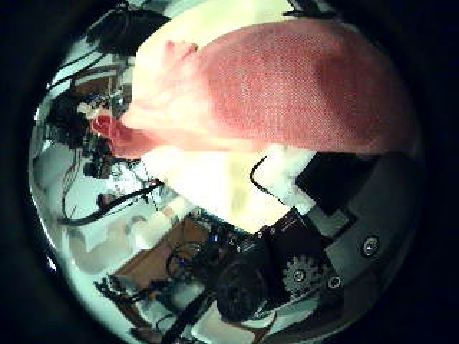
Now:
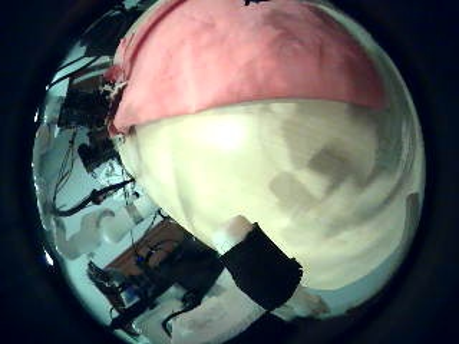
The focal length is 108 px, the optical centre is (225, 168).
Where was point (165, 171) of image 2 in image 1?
[238, 172]
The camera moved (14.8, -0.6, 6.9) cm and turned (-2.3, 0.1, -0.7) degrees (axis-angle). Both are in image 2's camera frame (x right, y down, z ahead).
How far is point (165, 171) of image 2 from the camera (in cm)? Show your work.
Same point in image 1: (238, 172)
Lens distortion: too large to triangulate
Depth ~ 19.6 cm
